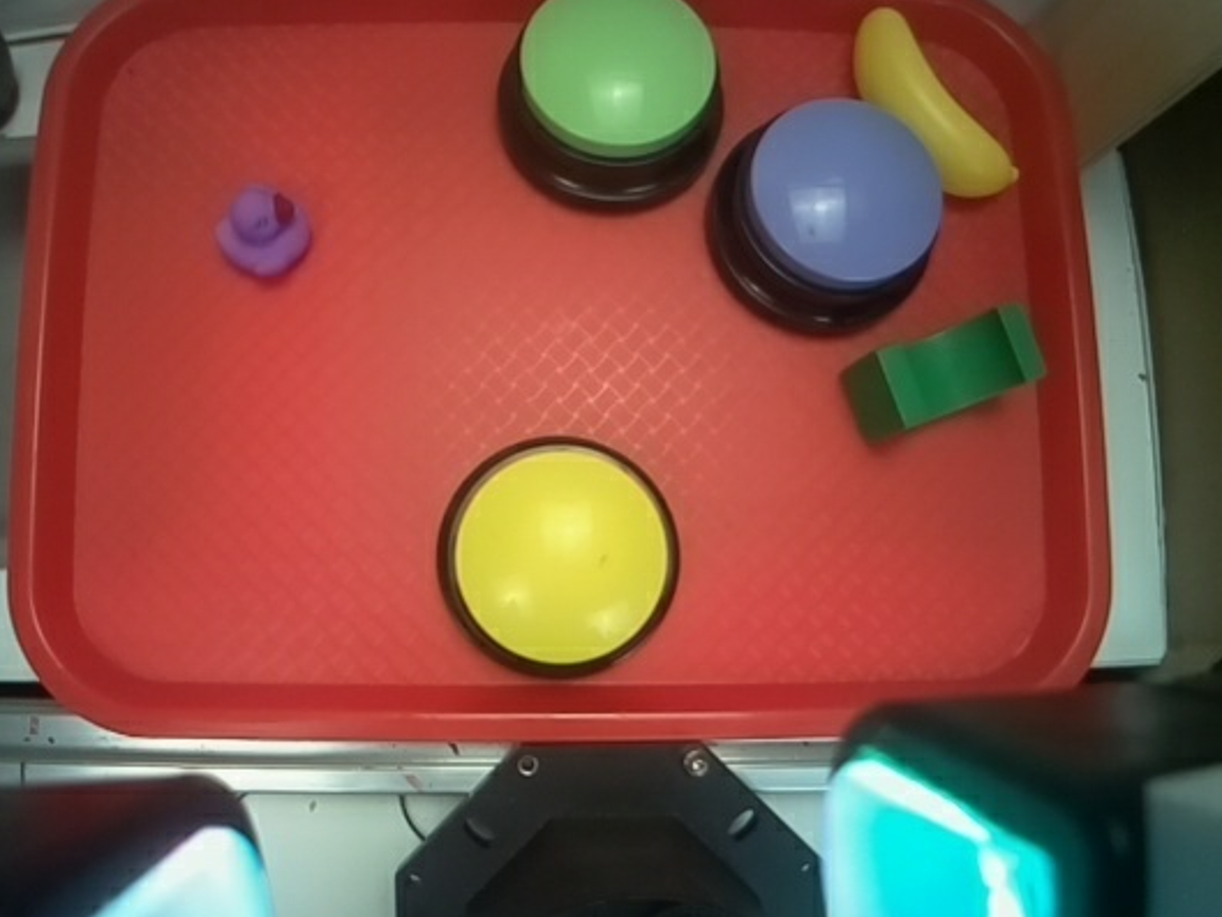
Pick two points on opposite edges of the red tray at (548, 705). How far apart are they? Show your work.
Physical size ≈ 40.3 cm
Edge pixels: (19, 361), (1096, 361)
Apparent size = 1096 - 19 = 1077 px
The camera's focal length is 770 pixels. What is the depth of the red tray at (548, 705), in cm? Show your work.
Depth = focal length · physical size / apparent size = 770 · 40.3 / 1077 = 28.8 cm
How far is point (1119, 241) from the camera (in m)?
0.302
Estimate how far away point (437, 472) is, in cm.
28.2
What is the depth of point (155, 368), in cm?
28.2
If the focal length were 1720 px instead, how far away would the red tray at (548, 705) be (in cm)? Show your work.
Depth = focal length · physical size / apparent size = 1720 · 40.3 / 1077 = 64.4 cm
